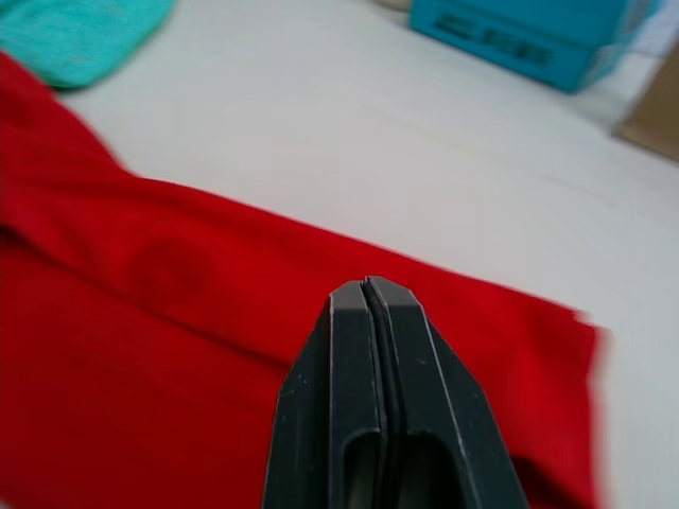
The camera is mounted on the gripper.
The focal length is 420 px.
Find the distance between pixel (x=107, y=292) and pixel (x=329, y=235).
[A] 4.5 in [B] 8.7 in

[A]

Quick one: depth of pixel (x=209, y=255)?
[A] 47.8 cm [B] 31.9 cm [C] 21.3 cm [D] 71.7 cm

[C]

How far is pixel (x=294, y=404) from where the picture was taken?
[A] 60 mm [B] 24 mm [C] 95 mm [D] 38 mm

[A]

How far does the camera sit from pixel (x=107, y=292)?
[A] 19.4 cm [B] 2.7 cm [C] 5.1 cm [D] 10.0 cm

[A]

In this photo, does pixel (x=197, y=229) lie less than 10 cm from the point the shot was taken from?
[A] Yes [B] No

[B]

